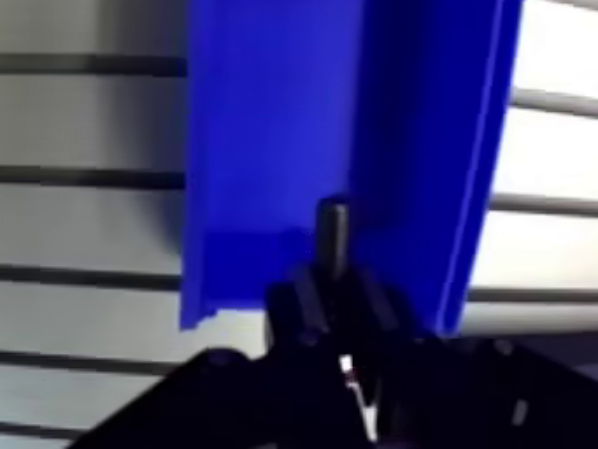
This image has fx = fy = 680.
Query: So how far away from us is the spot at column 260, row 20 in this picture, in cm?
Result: About 25.8 centimetres
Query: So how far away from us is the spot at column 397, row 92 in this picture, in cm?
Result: About 27.3 centimetres
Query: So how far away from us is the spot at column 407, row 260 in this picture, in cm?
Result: About 27.4 centimetres
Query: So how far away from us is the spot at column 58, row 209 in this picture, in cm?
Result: About 28.4 centimetres
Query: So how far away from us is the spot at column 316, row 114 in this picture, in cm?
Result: About 27.8 centimetres
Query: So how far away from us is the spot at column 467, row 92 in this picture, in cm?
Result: About 22.4 centimetres
